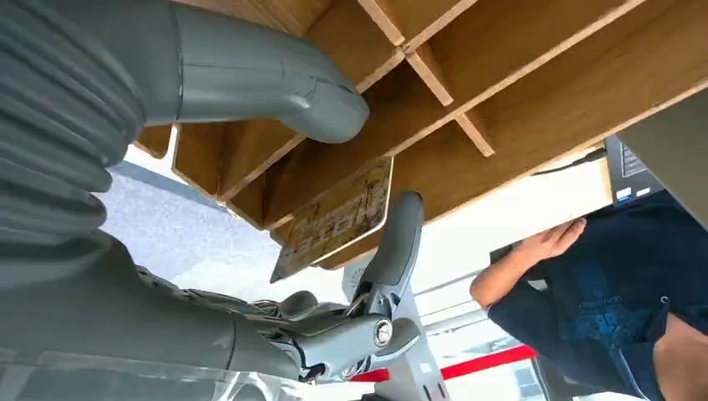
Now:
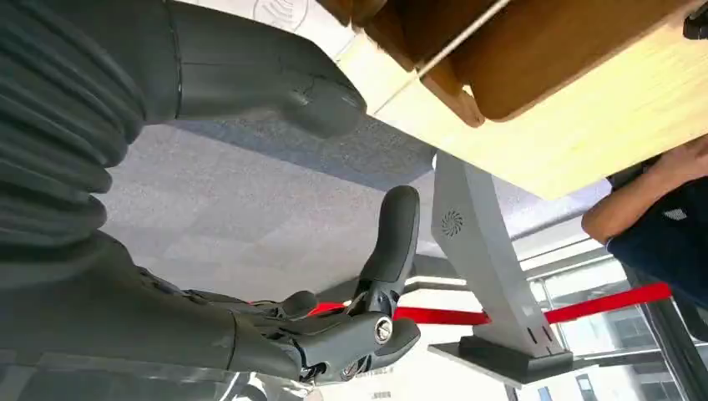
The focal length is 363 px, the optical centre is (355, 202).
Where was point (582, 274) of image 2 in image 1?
[483, 327]
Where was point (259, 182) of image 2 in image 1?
[171, 222]
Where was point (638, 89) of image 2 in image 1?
[488, 199]
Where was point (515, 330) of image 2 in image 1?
[411, 387]
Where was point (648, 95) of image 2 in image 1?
[496, 203]
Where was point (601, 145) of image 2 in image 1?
[469, 235]
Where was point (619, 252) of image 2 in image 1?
[496, 319]
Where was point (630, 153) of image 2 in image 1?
[493, 241]
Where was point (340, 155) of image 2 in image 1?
hidden
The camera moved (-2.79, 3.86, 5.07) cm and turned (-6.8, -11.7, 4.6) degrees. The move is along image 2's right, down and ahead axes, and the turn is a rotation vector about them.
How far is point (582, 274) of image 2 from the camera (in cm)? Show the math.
Match in image 1: (483, 327)
Lens distortion: small
Without the rotation = (483, 327) rotated by (6.8, 11.7, -4.6) degrees = (577, 276)
Shift in x = 577 - 582 = -5 px, too small to triangulate
Depth by eye: about 360.5 cm
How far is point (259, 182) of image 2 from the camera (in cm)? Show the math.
Match in image 1: (171, 222)
Lens distortion: small
Without the rotation = (171, 222) rotated by (6.8, 11.7, -4.6) degrees = (257, 190)
Shift in y = 190 - 182 = 8 px, too small to triangulate
Depth by eye: about 187.1 cm
